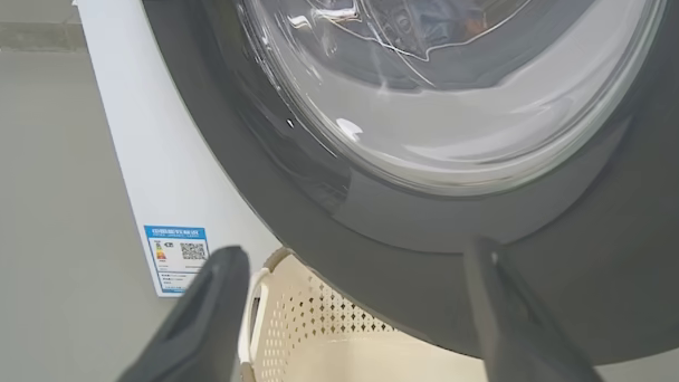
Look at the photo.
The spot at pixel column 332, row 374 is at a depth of 598 mm.
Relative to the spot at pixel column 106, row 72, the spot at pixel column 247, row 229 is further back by 98 mm.
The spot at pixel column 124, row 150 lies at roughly 527 mm from the camera.
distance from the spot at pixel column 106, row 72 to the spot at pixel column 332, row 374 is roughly 376 mm
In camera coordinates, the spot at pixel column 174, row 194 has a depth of 559 mm.
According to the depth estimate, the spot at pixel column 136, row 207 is 567 mm from the camera.
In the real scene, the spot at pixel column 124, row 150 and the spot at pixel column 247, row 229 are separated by 144 mm, point to point.
